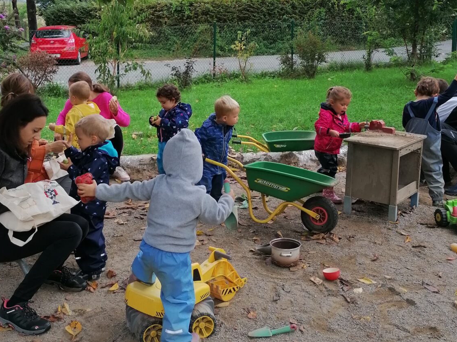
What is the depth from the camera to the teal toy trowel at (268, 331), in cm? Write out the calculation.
Edges: (248, 335), (297, 327)
Actual size across the view ~ 29.0 cm
Apparent size = sqrt((297 - 248)**2 + (335 - 327)**2) = 50 px
Focal length ~ 560 px
Depth = focal length * actual size / apparent size = 560 * 29.0 / 50 = 324.8 cm
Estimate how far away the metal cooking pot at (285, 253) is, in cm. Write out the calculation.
Edges: (270, 245), (300, 245)
Actual size across the view ~ 22.5 cm
Apparent size = 300 - 270 = 30 px
Depth = focal length * actual size / apparent size = 560 * 22.5 / 30 = 420.0 cm
